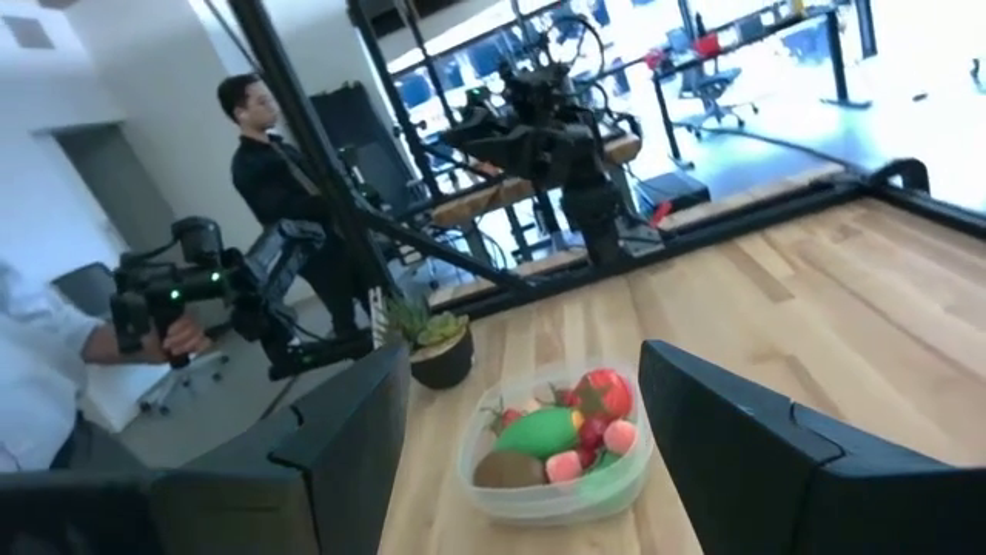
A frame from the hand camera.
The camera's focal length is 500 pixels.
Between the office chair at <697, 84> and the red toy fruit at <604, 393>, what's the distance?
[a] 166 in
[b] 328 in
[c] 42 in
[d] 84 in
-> [a]
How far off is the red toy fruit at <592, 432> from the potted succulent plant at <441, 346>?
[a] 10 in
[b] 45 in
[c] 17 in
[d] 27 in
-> [a]
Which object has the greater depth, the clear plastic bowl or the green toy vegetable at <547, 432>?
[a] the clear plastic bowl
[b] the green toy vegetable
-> [b]
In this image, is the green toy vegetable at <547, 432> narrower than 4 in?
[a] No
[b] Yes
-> [b]
